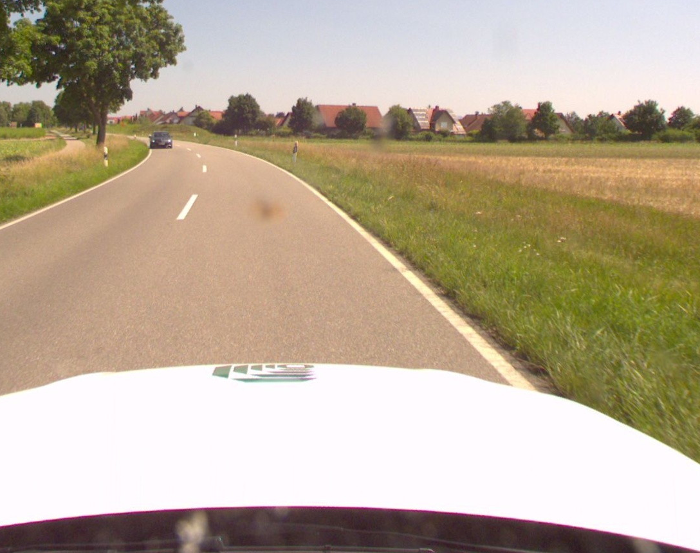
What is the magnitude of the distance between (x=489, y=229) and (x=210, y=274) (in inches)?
162

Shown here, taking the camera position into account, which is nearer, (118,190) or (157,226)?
(157,226)

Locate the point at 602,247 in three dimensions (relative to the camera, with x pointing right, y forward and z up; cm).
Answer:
(318, 881, 43)

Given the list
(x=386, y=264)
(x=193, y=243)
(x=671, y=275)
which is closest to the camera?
(x=386, y=264)

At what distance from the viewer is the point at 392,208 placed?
11.0m

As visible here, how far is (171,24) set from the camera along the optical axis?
35.6 meters

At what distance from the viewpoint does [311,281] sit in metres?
6.37

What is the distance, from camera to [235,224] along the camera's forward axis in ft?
32.3

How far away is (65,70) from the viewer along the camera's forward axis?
32120 millimetres

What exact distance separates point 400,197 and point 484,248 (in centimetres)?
663

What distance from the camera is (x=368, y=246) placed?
8.24m

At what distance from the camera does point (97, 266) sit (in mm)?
6917

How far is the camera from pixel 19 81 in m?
14.8

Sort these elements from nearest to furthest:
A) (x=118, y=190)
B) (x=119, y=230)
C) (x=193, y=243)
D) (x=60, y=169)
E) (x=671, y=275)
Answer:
(x=671, y=275)
(x=193, y=243)
(x=119, y=230)
(x=118, y=190)
(x=60, y=169)

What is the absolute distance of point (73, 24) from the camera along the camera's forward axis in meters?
33.0

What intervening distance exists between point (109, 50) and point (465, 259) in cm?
3414

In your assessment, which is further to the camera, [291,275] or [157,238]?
[157,238]

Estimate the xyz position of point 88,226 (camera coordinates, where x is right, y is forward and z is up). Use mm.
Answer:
(-4227, 9633, 722)

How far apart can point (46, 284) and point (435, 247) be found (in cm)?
408

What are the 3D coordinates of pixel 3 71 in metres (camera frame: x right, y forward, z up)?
(-8.96, 14.33, 5.03)

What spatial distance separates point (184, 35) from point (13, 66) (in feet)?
79.8

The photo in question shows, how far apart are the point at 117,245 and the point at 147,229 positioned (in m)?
1.27

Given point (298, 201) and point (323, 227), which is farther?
point (298, 201)
